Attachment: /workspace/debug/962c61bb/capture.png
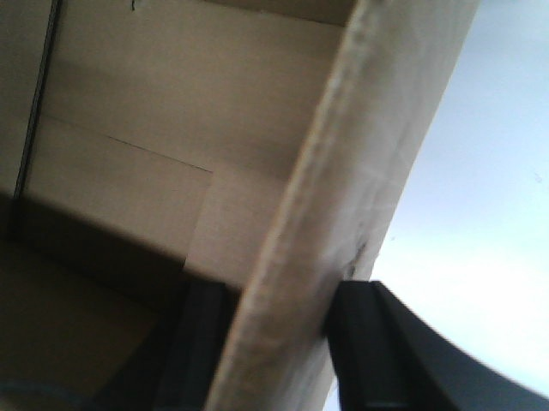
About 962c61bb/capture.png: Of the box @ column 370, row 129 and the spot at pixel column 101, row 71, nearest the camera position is the box @ column 370, row 129.
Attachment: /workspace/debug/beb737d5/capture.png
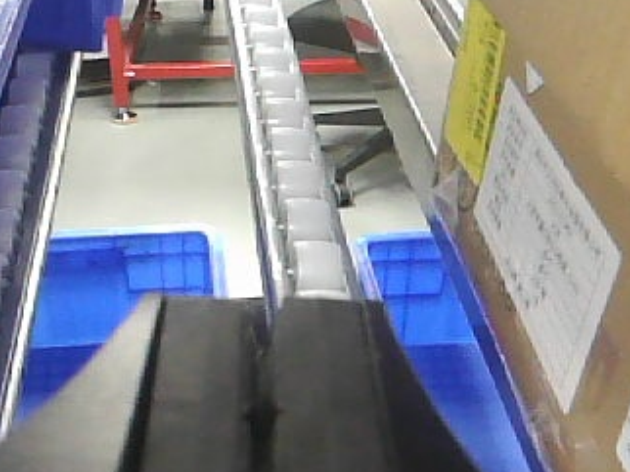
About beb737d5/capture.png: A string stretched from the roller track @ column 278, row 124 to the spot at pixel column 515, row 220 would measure 24 cm.
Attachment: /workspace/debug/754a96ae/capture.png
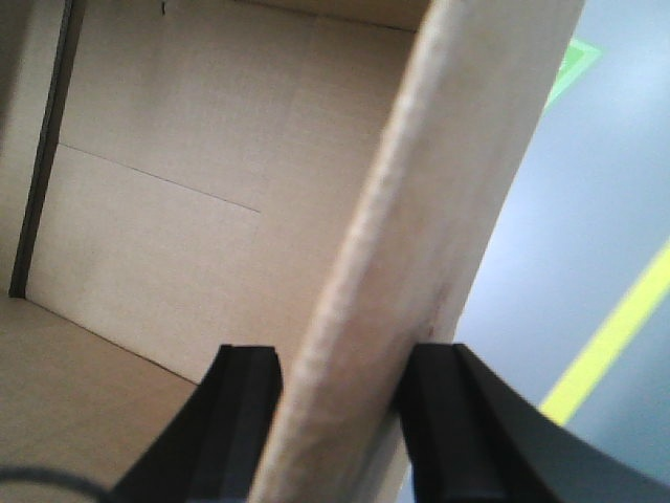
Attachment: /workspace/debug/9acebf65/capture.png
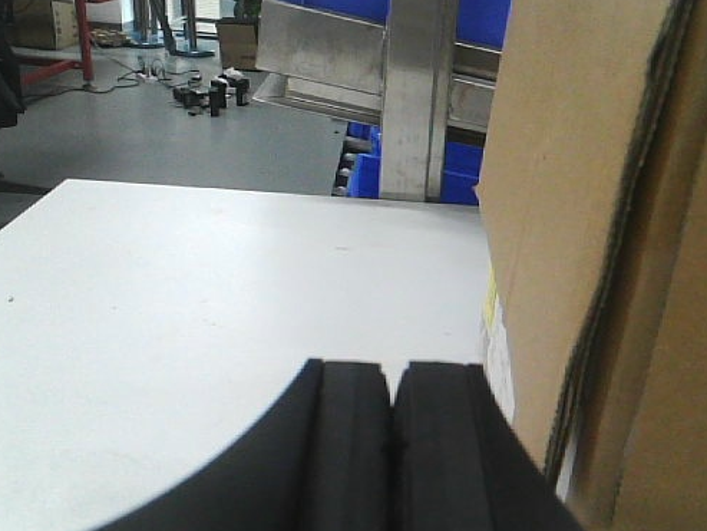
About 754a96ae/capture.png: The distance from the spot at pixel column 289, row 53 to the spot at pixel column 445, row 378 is 29 cm.
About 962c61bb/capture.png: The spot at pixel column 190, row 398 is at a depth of 7 cm.
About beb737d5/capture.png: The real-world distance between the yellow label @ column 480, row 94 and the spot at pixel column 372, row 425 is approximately 28 cm.
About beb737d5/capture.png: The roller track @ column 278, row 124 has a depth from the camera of 56 cm.
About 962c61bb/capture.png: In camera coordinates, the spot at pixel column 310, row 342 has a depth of 9 cm.
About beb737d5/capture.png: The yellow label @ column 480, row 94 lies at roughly 36 cm from the camera.
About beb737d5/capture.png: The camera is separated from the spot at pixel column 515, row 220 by 34 cm.
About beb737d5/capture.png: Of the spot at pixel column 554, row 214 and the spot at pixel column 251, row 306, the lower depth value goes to the spot at pixel column 251, row 306.
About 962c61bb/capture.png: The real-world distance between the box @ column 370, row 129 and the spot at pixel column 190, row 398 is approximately 5 cm.
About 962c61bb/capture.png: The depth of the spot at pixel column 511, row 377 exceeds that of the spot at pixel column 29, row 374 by 11 cm.
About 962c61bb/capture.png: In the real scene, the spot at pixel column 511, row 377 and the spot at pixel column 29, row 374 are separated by 31 cm, point to point.
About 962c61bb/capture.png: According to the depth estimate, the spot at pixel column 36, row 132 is 41 cm from the camera.
